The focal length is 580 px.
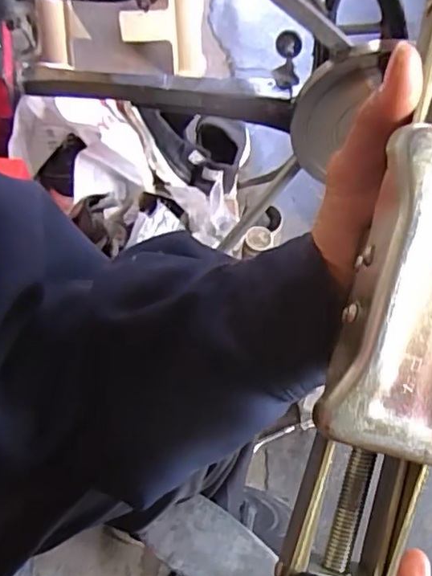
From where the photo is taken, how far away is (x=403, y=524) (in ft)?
0.78

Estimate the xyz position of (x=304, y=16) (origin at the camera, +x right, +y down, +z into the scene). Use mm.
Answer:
(75, -220, 485)

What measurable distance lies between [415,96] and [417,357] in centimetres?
10.2

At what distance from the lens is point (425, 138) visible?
0.20 m

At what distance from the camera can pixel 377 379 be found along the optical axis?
0.692 feet

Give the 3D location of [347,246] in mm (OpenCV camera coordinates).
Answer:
(64, -19, 276)

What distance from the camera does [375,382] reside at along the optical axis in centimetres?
21.1

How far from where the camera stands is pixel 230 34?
122.7cm

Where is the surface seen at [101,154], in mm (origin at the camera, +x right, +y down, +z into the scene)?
(-163, -192, 885)

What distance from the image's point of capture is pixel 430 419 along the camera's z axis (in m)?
0.21

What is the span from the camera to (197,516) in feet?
1.44

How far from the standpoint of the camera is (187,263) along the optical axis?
31.5 cm

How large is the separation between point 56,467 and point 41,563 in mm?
486

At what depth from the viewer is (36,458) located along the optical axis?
0.31 metres

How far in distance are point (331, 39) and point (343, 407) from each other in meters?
0.39

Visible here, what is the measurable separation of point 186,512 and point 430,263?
1.019ft
